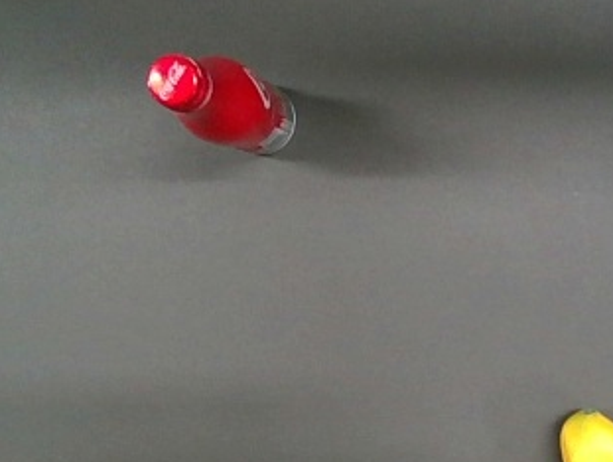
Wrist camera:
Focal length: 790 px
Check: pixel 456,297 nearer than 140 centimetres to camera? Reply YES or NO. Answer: YES
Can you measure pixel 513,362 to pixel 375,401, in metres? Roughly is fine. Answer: 0.11 metres
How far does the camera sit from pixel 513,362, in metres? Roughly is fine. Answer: 0.60 metres
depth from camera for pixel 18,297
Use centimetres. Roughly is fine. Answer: 66 centimetres
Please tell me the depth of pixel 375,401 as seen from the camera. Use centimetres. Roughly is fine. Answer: 62 centimetres
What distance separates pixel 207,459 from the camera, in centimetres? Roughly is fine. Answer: 64 centimetres
